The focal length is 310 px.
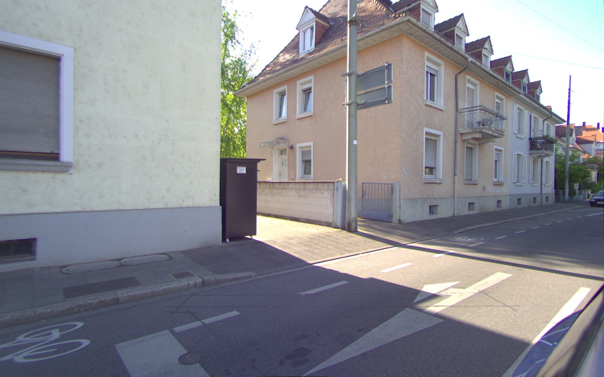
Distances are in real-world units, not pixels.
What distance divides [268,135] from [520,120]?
1789 cm

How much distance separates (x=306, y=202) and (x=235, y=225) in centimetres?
409

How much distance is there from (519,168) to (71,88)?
2587 cm

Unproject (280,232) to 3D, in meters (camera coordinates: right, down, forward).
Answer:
(-0.51, 1.30, 8.97)

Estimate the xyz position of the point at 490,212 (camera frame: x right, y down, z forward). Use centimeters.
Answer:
(1025, 140, 1664)

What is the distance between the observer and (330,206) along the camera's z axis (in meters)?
10.3

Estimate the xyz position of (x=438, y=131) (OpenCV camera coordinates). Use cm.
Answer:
(627, -228, 1395)

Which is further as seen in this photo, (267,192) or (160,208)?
(267,192)

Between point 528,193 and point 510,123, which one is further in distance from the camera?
point 528,193

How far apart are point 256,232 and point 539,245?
24.6 feet

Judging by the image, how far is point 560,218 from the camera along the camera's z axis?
15184 millimetres

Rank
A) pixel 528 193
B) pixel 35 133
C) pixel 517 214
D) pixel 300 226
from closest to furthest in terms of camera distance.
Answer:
pixel 35 133, pixel 300 226, pixel 517 214, pixel 528 193

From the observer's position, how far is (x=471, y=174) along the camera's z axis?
16.8 metres

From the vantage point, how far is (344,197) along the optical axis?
9.92 meters

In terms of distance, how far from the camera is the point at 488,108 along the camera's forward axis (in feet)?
49.4

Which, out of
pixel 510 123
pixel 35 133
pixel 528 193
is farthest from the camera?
pixel 528 193

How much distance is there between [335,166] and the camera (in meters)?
14.8

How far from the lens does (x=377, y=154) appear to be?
12969 millimetres

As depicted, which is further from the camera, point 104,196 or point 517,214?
point 517,214

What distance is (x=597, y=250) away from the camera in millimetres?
7557

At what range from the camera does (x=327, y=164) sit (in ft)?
49.8

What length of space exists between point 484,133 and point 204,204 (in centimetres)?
1516

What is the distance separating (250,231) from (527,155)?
2304cm
